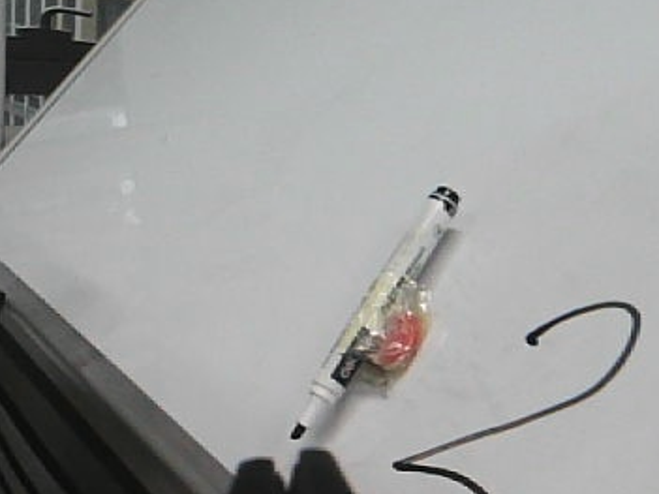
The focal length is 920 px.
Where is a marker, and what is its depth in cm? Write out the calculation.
Position in the image: (412, 252)
Edges: (294, 437), (452, 191)
Apparent size = sqrt((452 - 294)**2 + (437 - 191)**2) = 292 px
Real size ~ 14.3 cm
Depth = focal length * real size / apparent size = 920 * 14.3 / 292 = 45.1 cm
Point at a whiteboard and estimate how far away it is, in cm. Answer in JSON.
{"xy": [620, 42], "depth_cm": 45.8}
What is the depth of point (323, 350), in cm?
45.9
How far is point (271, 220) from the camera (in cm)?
56.0
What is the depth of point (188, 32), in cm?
82.1
